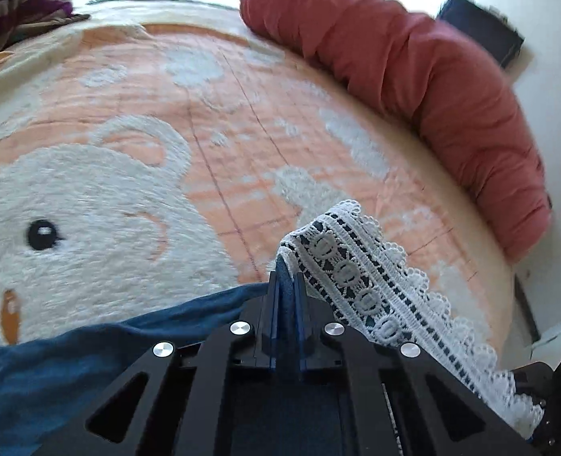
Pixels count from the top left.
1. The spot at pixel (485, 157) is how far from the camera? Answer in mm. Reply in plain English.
Relative to the camera, the spot at pixel (485, 157) sits at a depth of 390 mm.
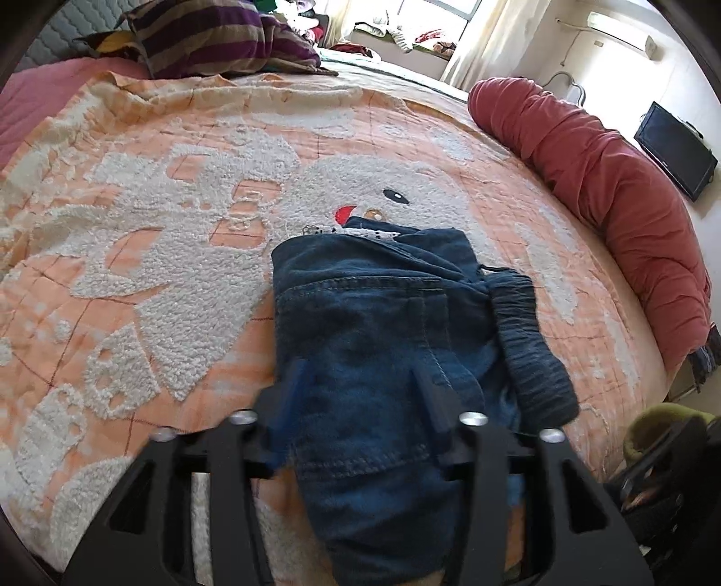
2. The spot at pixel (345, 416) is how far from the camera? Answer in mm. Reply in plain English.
Relative to the camera, the spot at pixel (345, 416) sits at a depth of 111 mm.
